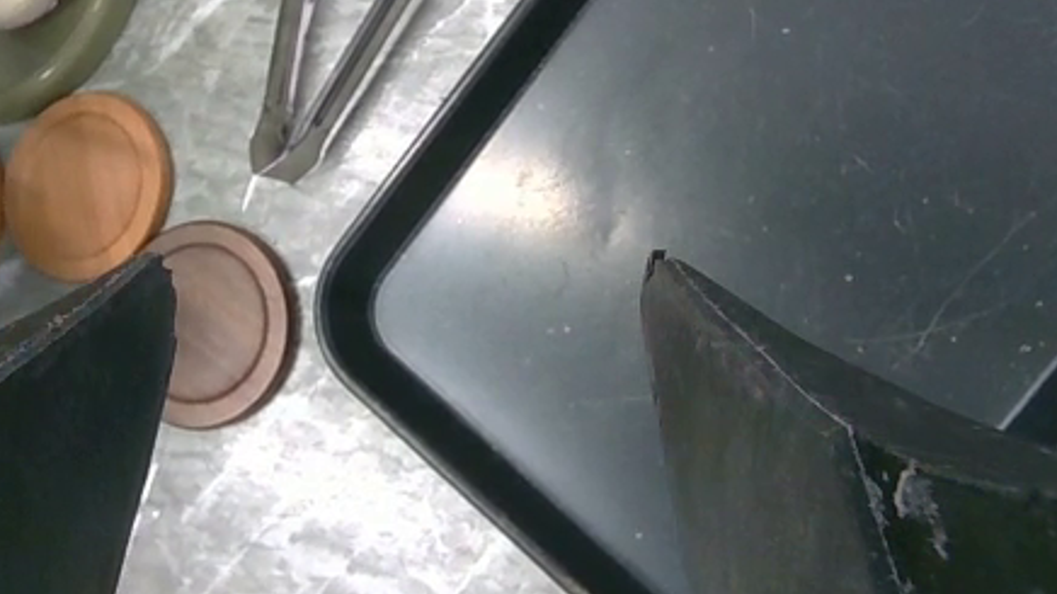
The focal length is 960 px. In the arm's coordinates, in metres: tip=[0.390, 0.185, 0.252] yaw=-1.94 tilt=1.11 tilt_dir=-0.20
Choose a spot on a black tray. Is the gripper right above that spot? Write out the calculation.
Black tray: pixel (854, 56)
Spot straight below the gripper: (628, 330)
Gap right in the image ≈ 0.088 m
Gap up in the image ≈ 0.100 m
Image right, in the arm's axes = (cos(yaw), sin(yaw)) = (cos(-1.94), sin(-1.94)) = (-0.361, -0.933)
Image up, in the arm's axes = (-sin(yaw), cos(yaw)) = (0.933, -0.361)
Move = gap right × image right + gap up × image up = 0.088 × (-0.361, -0.933) + 0.100 × (0.933, -0.361) = (0.062, -0.118) m
New position = tip + move = (0.390, 0.185) + (0.062, -0.118) = (0.452, 0.067) m
Distance to move = √(0.062² + (-0.118)²) = 0.133 m
Lined up (within 0.02 m)? 0.133 ≥ 0.02, so no
